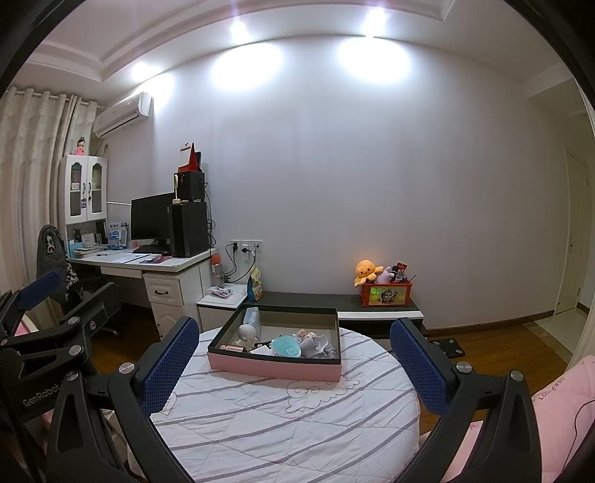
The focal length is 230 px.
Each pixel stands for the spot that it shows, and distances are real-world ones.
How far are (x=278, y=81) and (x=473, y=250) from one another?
6.435 ft

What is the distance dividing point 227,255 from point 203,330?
1.904ft

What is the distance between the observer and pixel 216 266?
1.568m

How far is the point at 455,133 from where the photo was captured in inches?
48.39

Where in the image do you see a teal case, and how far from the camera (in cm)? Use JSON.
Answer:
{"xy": [285, 347], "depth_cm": 42.2}

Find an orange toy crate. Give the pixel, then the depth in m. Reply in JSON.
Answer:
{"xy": [387, 292], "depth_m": 1.342}

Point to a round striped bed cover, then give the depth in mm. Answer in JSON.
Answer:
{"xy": [283, 420], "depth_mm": 300}

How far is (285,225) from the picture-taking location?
5.131 feet

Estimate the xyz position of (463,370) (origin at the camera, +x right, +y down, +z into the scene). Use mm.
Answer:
(66, 45, 61)

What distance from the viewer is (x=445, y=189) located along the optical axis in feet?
4.382

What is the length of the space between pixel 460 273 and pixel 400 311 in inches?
26.73

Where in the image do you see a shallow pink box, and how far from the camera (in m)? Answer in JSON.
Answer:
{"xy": [275, 366], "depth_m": 0.402}

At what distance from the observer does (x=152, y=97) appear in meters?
1.509

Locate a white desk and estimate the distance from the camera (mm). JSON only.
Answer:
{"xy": [148, 268], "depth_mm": 1206}

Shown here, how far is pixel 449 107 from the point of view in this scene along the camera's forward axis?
1.187 m

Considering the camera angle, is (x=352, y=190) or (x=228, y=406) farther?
(x=352, y=190)

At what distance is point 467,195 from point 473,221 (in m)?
0.203

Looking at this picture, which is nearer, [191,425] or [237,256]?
[191,425]

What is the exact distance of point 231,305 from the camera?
1.348 metres

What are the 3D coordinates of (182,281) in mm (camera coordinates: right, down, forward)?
(-647, 158, 1229)

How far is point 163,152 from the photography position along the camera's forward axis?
159.7 centimetres

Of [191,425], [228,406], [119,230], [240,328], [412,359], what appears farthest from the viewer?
[119,230]

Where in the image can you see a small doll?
(308, 335)
